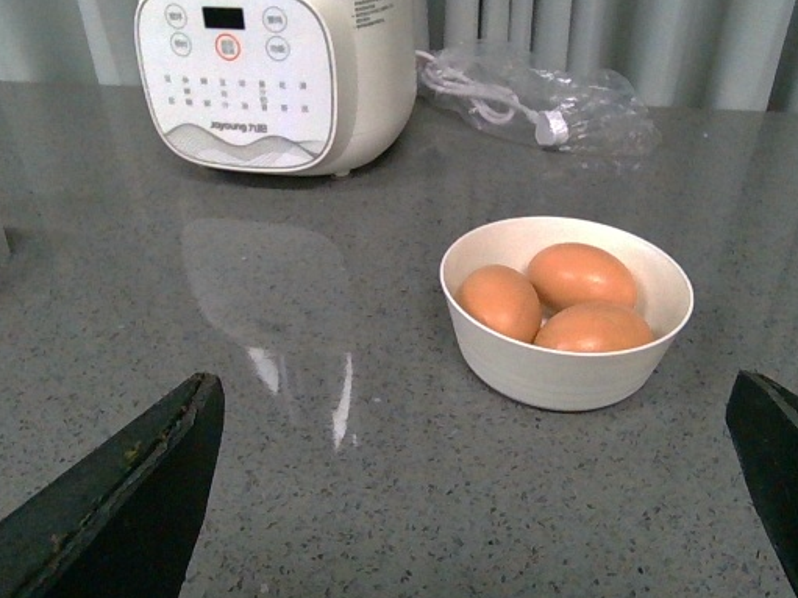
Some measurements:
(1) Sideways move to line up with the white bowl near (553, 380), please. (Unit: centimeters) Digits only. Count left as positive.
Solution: -5.1
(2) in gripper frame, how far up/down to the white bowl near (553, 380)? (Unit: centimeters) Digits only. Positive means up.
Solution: -10.9
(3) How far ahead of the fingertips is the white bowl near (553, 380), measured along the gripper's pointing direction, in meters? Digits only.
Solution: 0.125
